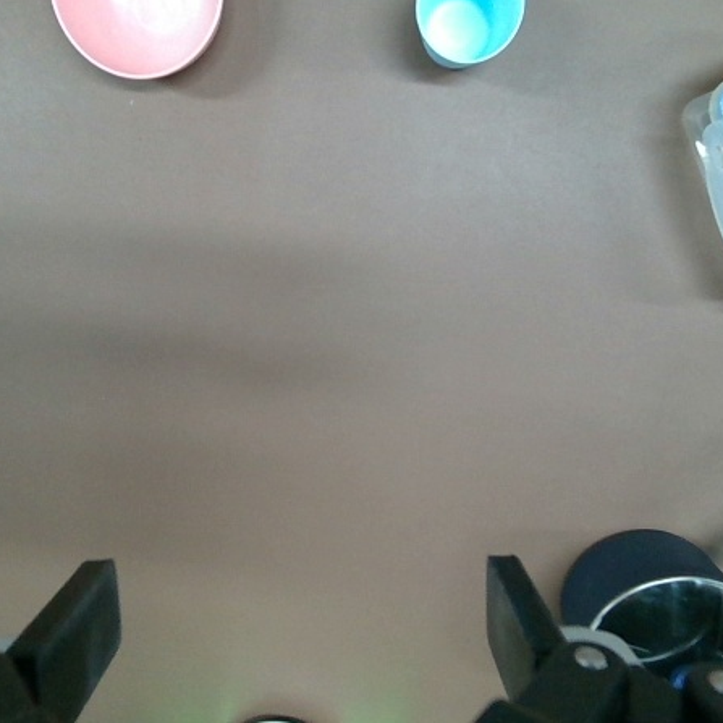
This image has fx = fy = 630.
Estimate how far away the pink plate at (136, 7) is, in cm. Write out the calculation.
Real size: about 12.9 cm
Edges: (55, 12), (220, 12)
Size in pixels = 220 - 55 = 165 px
Distance = focal length * real size / size in pixels = 630 * 12.9 / 165 = 49.3 cm
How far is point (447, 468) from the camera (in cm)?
60.6
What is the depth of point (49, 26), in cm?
53.2
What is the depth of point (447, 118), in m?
0.53
